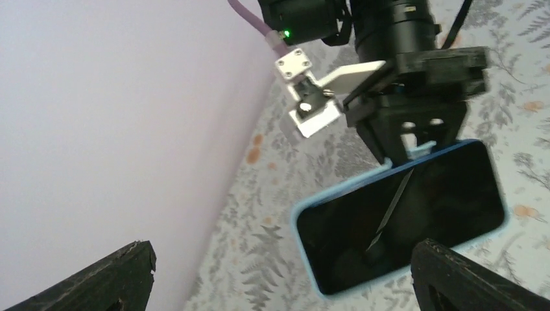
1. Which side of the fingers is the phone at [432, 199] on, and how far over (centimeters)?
right: 10.6 cm
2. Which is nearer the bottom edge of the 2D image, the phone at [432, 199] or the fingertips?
the fingertips
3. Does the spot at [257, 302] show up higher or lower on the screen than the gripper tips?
lower
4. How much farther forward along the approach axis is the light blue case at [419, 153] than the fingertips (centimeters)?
12.0 cm
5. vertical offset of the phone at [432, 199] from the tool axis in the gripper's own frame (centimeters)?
down: 3.9 cm
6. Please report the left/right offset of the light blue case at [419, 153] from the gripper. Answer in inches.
right: 4.1 in
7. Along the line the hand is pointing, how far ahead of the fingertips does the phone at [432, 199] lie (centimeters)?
9.4 cm
